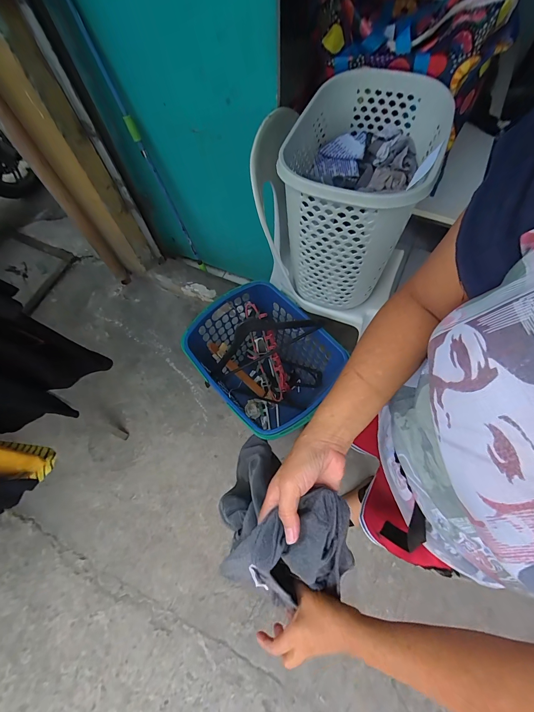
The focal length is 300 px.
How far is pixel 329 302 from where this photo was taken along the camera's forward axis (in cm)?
88.2

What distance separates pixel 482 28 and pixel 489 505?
3.221 feet

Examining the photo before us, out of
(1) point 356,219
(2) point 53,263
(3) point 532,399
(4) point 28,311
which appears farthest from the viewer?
(2) point 53,263

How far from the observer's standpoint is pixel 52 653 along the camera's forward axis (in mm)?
942

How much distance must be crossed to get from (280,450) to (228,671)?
0.678m

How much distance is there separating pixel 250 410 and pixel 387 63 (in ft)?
3.591

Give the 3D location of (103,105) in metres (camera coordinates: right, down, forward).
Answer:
(-0.399, -0.612, 0.739)

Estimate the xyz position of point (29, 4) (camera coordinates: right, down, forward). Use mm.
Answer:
(-412, -611, 527)

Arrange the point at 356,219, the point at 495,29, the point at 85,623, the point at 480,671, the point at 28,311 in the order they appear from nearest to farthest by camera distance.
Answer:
the point at 480,671 < the point at 356,219 < the point at 495,29 < the point at 85,623 < the point at 28,311

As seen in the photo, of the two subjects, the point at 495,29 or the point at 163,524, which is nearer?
the point at 495,29

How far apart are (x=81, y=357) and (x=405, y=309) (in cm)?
74.5

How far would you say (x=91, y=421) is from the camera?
117.9cm

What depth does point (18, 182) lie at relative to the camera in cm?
142.1

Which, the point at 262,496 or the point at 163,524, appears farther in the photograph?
the point at 163,524

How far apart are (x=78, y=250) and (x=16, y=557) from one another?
124.5cm

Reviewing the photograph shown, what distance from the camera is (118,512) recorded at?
1.095m

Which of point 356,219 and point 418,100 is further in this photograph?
point 418,100

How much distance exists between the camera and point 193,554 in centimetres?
105.0

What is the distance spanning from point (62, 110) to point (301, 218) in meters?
0.653

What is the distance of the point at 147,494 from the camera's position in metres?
1.130

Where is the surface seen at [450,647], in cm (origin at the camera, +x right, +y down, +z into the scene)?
(16.9, 26.7, 27.8)

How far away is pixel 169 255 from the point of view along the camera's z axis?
4.590 feet

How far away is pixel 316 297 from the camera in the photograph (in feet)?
2.917
